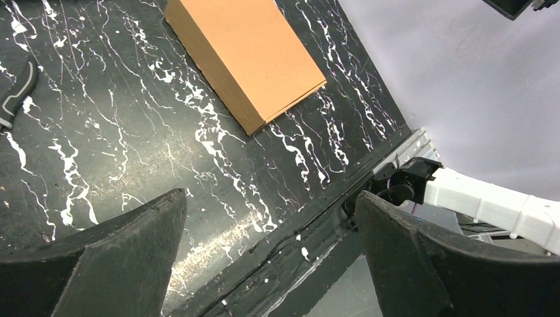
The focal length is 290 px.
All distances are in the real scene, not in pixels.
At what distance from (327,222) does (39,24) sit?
0.57 m

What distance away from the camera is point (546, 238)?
401mm

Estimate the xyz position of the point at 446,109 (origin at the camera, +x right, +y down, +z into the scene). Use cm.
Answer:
(44.0, -13.3, 72.5)

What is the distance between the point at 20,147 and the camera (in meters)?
0.36

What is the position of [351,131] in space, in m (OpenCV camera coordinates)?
(0.178, -0.068, 0.662)

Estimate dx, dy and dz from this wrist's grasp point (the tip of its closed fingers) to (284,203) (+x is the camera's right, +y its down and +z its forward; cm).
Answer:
(2.0, 6.1, 38.0)

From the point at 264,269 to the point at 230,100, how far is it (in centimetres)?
29.7

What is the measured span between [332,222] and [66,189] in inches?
17.71

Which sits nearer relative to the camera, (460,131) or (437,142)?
(460,131)

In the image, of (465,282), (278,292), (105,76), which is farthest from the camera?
(278,292)

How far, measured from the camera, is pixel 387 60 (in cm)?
76.8

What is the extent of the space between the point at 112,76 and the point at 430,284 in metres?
0.49

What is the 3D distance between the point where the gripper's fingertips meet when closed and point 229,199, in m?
0.34

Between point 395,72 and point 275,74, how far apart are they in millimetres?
425

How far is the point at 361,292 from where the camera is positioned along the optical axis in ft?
1.86

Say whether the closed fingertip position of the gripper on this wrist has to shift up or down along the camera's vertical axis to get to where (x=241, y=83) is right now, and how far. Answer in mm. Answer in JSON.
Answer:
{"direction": "up", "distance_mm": 146}

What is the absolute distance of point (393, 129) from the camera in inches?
29.19

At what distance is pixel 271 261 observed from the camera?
494 millimetres

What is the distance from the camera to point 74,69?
410 mm

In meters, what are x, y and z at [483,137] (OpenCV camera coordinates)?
(0.513, -0.060, 0.695)

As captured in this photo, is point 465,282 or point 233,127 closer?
point 465,282

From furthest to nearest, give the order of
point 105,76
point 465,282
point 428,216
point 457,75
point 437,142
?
point 437,142, point 428,216, point 457,75, point 105,76, point 465,282

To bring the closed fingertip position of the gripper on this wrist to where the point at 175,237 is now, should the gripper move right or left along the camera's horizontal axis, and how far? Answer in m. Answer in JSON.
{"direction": "left", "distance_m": 0.044}

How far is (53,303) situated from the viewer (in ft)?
0.20

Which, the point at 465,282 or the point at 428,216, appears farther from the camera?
the point at 428,216

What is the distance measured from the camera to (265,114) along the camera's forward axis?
0.48 meters

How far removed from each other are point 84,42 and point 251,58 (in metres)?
0.26
